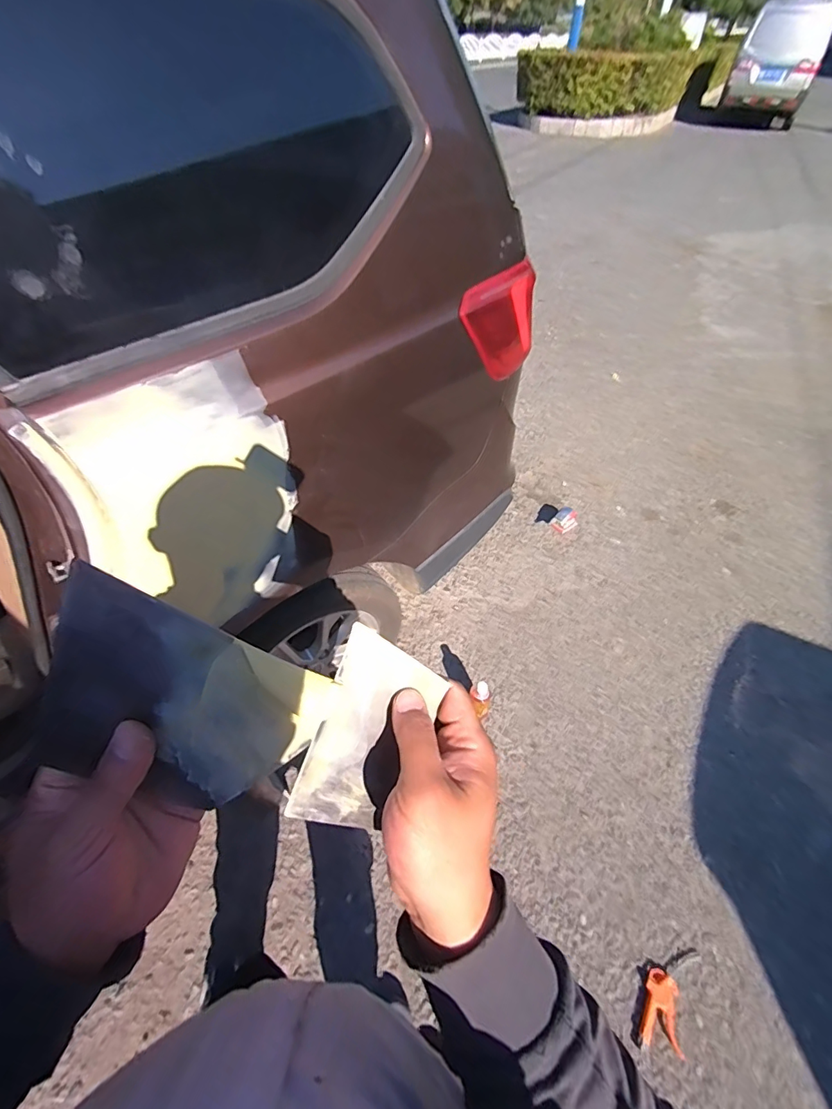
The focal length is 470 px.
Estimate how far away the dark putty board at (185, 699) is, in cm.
25.1
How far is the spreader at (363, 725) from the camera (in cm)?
30.5
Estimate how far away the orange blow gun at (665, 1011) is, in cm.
109.0
